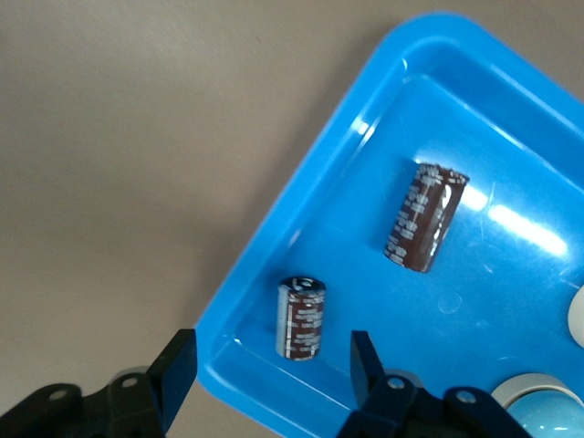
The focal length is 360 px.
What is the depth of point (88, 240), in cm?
24.1
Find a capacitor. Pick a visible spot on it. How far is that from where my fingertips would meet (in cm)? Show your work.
Where the fingertips would meet: at (272, 356), depth: about 16.4 cm
Capacitor: at (301, 318), depth: about 21.6 cm
Forward = object depth - fingertip depth = 21.6 - 16.4 = 5.2 cm
Right of the fingertips: about 1.4 cm
Down from the fingertips: about -0.4 cm
Straight-line distance = sqrt(forward^2 + right^2 + down^2) = sqrt(5.2^2 + 1.4^2 + (-0.4)^2) = 5.4 cm
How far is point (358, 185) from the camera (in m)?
0.225
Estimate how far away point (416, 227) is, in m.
0.202
